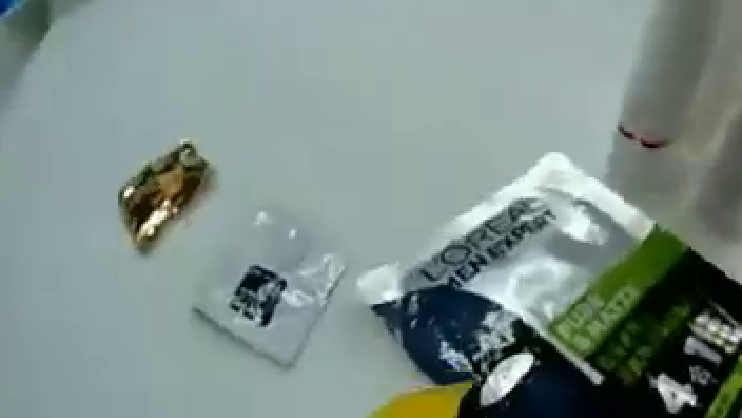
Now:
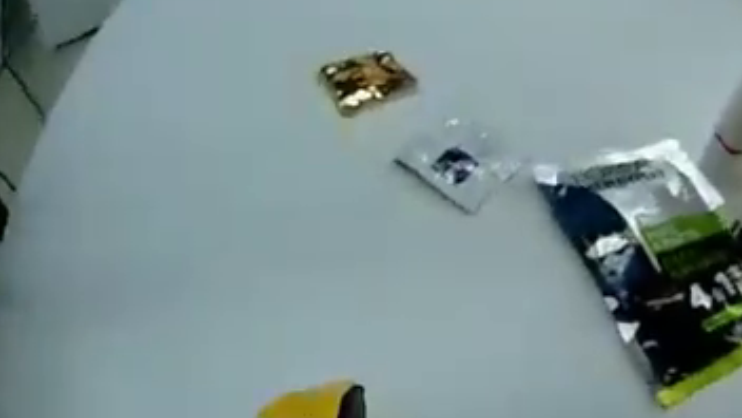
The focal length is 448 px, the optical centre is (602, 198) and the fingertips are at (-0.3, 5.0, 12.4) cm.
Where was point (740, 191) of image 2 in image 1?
[678, 195]
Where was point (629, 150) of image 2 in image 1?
[496, 194]
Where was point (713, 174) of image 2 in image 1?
[629, 184]
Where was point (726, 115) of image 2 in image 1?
[631, 97]
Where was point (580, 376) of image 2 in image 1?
out of view
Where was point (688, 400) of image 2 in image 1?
out of view
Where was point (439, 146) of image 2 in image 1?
[238, 270]
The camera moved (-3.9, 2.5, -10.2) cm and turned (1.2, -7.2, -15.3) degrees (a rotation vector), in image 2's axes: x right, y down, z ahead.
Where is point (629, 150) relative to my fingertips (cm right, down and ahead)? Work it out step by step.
Same point in image 1: (496, 194)
Lens distortion: small
Corrected for the turn = (496, 194) rotated by (-1.2, 7.2, 15.3) degrees = (557, 183)
Shift in x = 557 - 629 = -72 px
Pixels from centre = 557 - 602 = -45 px
Depth = (focal length × move right - pixels from centre × move ahead) / shift = (448 × (-3.9) - (-45) × (-10.2)) / (-72) = (-1747.2 - 459) / (-72) = -2206.2 / (-72) = 30.6 cm
Right of the camera = (x - centre x) × depth / focal length = (629 - 602) × 30.6 / 448 = 1.8 cm
Down from the camera = (y - centre y) × depth / focal length = (150 - 198) × 30.6 / 448 = -3.3 cm
From the fingertips = (right, down, depth) - fingertips = (1.8, -3.3, 30.6) - (-0.3, 5.0, 12.4) = (2.1, -8.3, 18.2) cm
Between the fingers? no
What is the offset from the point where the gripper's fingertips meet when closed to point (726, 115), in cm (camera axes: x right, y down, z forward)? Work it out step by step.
Same point in image 1: (631, 97)
Lens distortion: too large to triangulate
Depth ≈ 29.6 cm
Right of the camera ≈ 8.5 cm
Down from the camera ≈ -5.7 cm
From the fingertips = (right, down, depth) - fingertips = (8.5, -5.7, 29.6) - (-0.3, 5.0, 12.4) = (8.8, -10.7, 17.2) cm
Between the fingers? no
